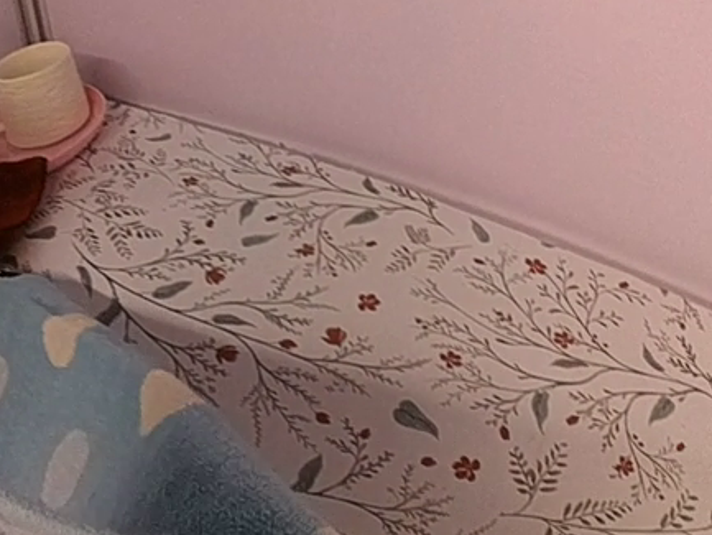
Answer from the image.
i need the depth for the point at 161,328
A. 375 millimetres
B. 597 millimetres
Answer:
A. 375 millimetres
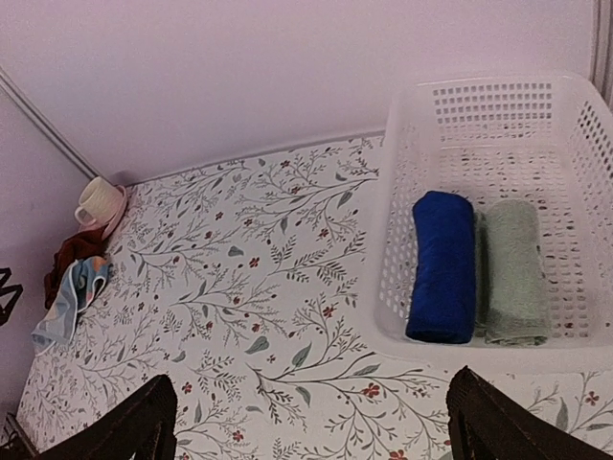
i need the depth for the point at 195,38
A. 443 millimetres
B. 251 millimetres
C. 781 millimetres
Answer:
A. 443 millimetres
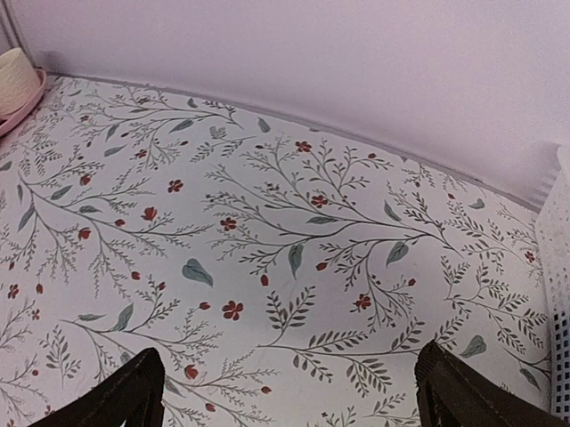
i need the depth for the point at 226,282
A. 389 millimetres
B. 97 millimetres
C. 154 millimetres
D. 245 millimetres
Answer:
D. 245 millimetres
